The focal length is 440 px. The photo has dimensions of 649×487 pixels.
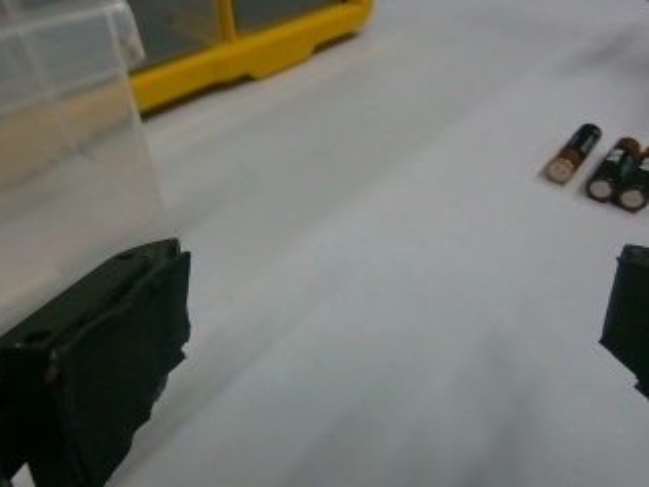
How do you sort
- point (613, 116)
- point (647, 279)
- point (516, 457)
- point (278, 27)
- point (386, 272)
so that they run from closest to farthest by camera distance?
point (647, 279) → point (516, 457) → point (386, 272) → point (613, 116) → point (278, 27)

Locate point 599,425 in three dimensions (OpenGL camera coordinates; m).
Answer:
(0.086, -0.057, -0.131)

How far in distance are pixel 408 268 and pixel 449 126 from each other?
122mm

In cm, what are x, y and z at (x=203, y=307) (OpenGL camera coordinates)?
(-4.4, -2.4, -16.5)

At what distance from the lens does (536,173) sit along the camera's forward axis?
22.6 centimetres

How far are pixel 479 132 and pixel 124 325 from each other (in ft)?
0.773

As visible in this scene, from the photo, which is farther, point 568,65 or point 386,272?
point 568,65

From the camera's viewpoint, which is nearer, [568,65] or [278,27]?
[278,27]

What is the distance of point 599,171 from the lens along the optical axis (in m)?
0.210

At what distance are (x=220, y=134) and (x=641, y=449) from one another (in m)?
0.234

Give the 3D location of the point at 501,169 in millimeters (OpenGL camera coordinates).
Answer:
(95, 40, -229)

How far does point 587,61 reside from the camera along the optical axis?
332 mm

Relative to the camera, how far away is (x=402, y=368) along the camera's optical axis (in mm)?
146

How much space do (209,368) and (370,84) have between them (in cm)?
22.5

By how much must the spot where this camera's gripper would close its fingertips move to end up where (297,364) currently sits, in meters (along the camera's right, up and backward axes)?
(-0.026, -0.033, -0.036)

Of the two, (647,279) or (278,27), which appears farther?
(278,27)

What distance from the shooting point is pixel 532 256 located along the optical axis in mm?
183

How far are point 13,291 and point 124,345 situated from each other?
0.388 feet

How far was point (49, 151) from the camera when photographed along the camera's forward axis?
124 mm

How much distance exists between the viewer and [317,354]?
0.151m

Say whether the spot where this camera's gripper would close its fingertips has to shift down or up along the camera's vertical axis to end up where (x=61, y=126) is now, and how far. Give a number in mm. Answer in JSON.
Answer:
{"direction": "up", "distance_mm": 38}

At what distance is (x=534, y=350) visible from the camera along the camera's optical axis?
0.495ft

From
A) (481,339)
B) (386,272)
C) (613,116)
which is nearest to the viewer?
(481,339)

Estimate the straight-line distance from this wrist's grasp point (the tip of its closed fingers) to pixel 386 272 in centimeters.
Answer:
6.5

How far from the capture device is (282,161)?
0.233 meters

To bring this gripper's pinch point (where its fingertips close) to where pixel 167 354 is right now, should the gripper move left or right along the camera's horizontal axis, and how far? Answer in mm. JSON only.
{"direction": "left", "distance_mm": 47}

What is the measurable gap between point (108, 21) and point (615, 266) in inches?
7.86
